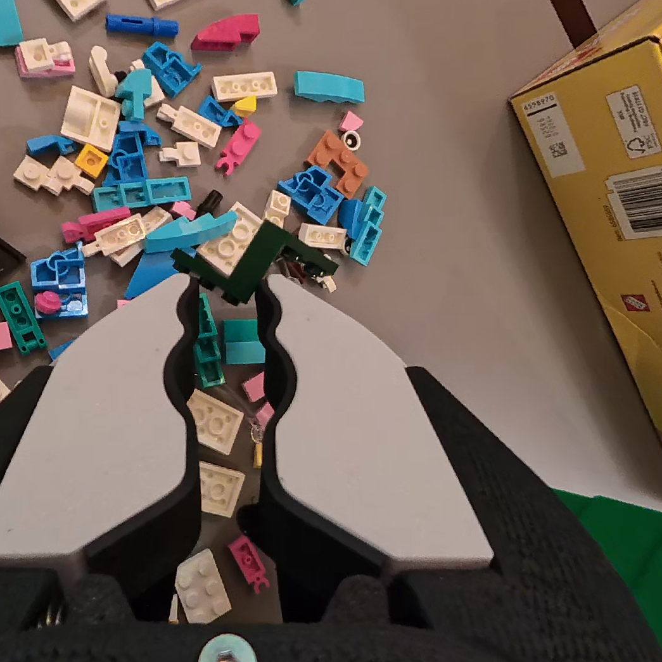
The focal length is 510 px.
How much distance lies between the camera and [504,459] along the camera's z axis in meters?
0.084

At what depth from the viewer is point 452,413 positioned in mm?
91

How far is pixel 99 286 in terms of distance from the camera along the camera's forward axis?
0.158 m

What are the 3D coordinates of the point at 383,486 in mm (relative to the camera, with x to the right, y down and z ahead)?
(7, 22, 76)

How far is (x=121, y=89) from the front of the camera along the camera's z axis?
14.9cm

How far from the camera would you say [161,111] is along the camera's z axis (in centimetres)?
16.1

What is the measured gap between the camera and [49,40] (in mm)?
145

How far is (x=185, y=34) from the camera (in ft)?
0.555

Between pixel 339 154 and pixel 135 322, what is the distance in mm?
128

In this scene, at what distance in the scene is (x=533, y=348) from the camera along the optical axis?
0.271 metres

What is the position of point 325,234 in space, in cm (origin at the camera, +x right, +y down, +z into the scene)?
(-0.4, -3.7, 19.5)

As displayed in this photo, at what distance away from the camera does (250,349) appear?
7.17 inches

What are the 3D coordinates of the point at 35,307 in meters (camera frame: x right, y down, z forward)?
(-0.092, -0.007, 0.143)
